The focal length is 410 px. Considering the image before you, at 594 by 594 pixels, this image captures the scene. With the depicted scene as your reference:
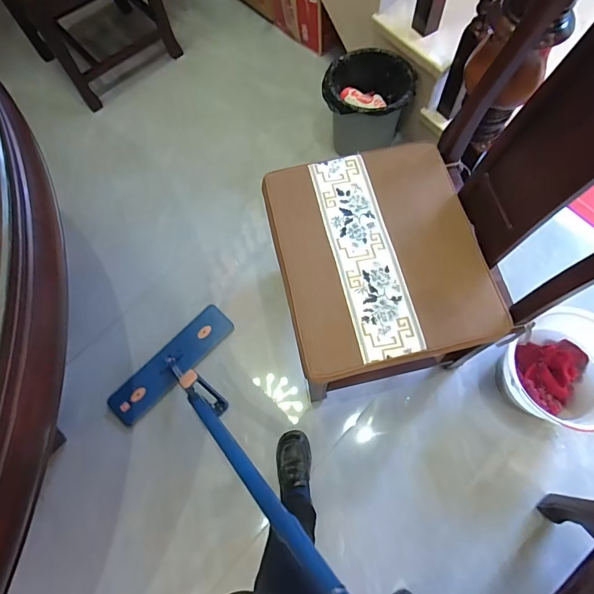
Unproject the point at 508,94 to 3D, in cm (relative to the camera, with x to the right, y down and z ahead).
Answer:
(45.0, -42.9, 86.8)

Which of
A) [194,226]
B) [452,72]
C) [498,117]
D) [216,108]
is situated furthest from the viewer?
[216,108]

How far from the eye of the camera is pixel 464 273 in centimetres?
76.3

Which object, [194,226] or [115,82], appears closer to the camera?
[194,226]

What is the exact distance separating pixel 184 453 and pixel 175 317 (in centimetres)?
40.1

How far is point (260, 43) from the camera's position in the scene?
1.760m

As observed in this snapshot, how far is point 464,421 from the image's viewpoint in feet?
3.750

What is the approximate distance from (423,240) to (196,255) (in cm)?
80.0

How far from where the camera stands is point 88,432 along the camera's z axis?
3.639 feet

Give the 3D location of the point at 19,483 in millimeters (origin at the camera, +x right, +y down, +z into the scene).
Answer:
(-306, 205, 450)

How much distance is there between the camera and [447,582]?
101.8cm

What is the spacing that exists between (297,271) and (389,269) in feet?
0.576

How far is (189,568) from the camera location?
1.003 m

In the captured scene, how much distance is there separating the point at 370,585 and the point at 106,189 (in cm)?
147.2

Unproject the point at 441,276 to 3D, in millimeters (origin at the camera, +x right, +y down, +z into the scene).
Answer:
(268, -37, 760)

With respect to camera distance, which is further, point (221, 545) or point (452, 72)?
point (452, 72)

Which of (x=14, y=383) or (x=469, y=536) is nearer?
(x=14, y=383)

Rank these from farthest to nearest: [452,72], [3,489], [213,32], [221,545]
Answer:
1. [213,32]
2. [452,72]
3. [221,545]
4. [3,489]

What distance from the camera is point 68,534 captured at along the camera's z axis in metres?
1.014

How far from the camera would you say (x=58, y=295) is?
55.1 centimetres

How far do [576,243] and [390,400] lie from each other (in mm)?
704

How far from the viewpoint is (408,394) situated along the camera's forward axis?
116.1cm

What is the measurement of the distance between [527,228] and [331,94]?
0.795 meters
